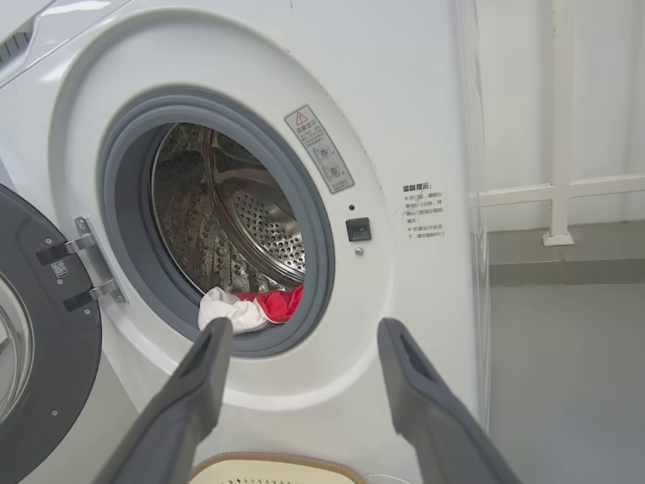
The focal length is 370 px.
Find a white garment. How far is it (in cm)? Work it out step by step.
Location: (222, 304)
Edge pixels: (199, 307), (265, 314)
Size in pixels = sqrt((265 - 199)**2 + (314 - 307)**2) = 66 px
True size ~ 9.8 cm
Depth = focal length * true size / size in pixels = 370 * 9.8 / 66 = 54.9 cm
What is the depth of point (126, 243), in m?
0.493
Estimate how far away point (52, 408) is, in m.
0.488
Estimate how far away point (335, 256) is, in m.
0.363
